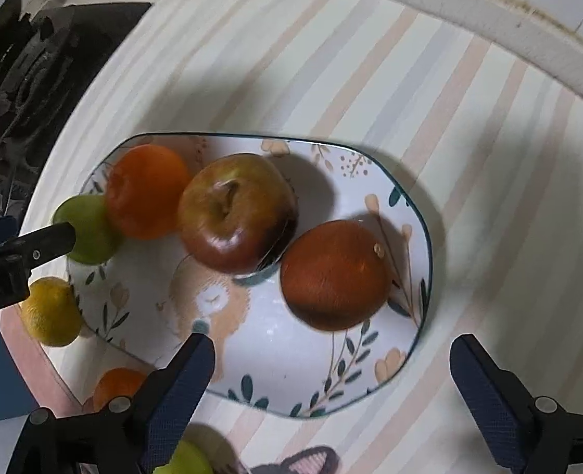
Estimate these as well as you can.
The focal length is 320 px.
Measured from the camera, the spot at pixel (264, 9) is 25cm away.
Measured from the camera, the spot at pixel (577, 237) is 15cm away.
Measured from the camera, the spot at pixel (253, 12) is 25cm away.
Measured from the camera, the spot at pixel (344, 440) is 18cm away.
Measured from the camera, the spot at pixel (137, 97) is 27cm away.
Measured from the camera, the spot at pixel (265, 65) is 24cm away.
